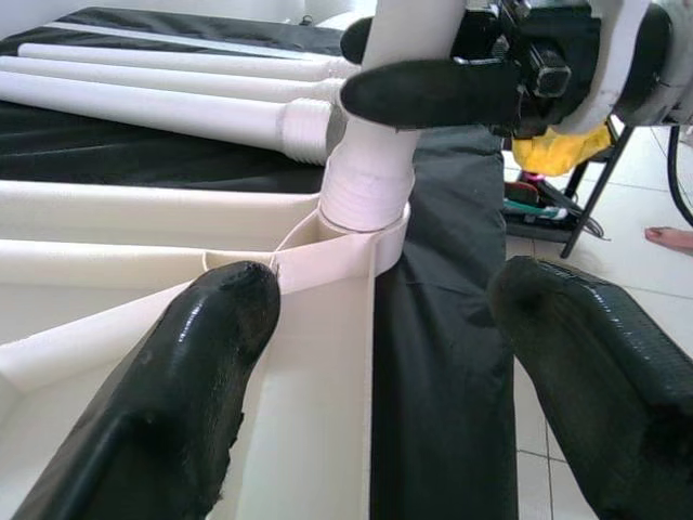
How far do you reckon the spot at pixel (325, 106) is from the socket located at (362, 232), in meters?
0.14
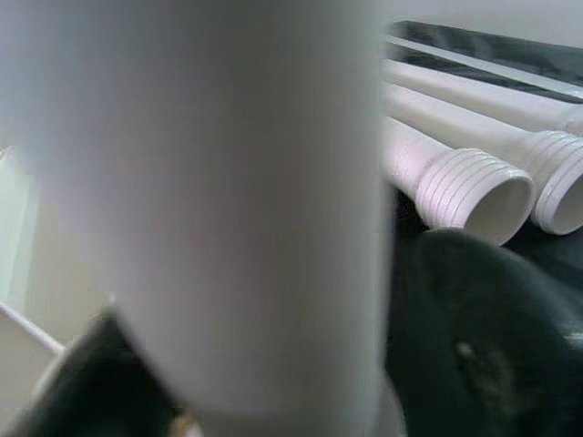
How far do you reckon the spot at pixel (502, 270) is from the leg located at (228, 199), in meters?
0.05
